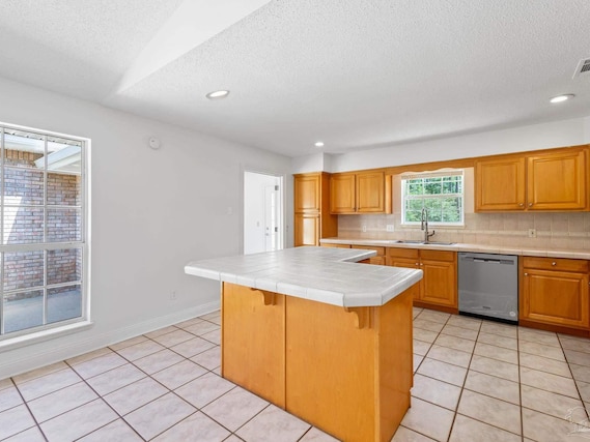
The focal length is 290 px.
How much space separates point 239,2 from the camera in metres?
1.55

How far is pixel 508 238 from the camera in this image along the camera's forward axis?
12.5 feet

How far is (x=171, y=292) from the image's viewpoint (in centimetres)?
340

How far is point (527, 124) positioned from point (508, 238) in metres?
1.41

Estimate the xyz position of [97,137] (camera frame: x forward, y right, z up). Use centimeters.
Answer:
(278, -191, 82)

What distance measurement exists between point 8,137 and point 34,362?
191 cm

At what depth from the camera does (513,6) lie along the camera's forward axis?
1.49m

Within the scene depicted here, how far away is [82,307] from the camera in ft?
9.01

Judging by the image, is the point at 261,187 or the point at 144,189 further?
the point at 261,187

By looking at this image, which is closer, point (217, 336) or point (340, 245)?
point (217, 336)

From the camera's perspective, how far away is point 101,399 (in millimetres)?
1979

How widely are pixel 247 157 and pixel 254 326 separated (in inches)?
116

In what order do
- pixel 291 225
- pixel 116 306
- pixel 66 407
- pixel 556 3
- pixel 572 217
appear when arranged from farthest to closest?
1. pixel 291 225
2. pixel 572 217
3. pixel 116 306
4. pixel 66 407
5. pixel 556 3

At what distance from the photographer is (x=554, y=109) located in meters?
2.93

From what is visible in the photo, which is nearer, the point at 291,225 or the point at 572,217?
the point at 572,217

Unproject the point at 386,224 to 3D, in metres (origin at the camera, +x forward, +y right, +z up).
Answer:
(4.78, 1.50, -0.05)

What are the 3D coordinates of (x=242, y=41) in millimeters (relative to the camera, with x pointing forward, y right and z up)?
(1748, -322, 1089)

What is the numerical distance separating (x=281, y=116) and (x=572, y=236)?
366 cm

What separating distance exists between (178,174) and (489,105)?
3394mm

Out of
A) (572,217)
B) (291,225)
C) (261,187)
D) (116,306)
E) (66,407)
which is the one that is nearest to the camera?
(66,407)

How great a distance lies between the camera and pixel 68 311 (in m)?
2.75

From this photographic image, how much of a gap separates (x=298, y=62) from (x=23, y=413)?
2944 millimetres

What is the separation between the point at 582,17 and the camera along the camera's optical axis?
156 centimetres
